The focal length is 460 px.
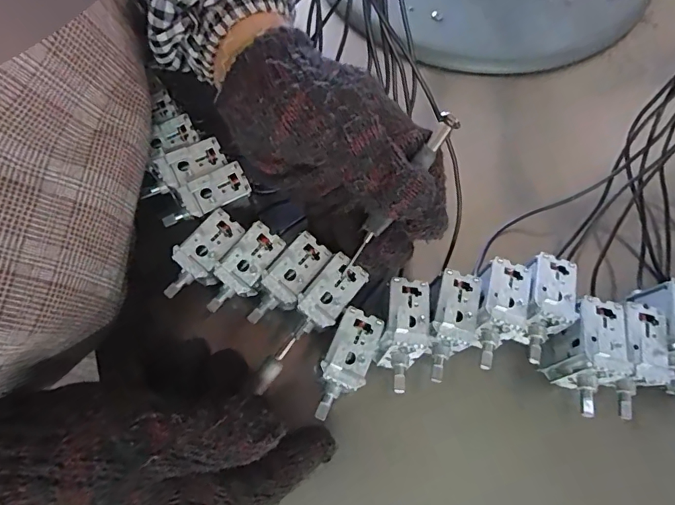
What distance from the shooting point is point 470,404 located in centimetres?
54.2

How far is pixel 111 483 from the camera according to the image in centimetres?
18.6

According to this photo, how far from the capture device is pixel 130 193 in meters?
0.242

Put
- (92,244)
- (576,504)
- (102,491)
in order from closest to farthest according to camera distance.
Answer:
(102,491) < (92,244) < (576,504)

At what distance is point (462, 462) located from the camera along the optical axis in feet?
1.733

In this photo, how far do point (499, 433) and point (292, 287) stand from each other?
15.74 inches

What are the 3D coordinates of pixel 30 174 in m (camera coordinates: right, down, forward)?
(-0.137, -0.035, 0.205)

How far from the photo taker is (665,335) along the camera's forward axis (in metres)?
0.235

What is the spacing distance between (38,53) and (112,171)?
0.195ft

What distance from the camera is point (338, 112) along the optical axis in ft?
0.716

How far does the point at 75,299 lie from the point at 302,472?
0.456 ft

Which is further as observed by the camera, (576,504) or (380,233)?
(576,504)

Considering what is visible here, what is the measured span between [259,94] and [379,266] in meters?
0.107

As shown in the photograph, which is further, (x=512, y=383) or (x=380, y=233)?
(x=512, y=383)

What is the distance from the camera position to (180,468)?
19.6 cm

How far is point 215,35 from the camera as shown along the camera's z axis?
0.809 feet

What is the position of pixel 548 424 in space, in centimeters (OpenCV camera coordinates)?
(23.5, 19.1, 51.2)

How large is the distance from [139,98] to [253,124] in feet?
0.208

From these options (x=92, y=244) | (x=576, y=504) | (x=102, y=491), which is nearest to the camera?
(x=102, y=491)

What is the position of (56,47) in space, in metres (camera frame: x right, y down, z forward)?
(-0.119, -0.087, 0.195)

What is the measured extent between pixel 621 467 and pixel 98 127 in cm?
55.2

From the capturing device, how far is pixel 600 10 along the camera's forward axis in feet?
1.256

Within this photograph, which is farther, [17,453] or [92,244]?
[92,244]
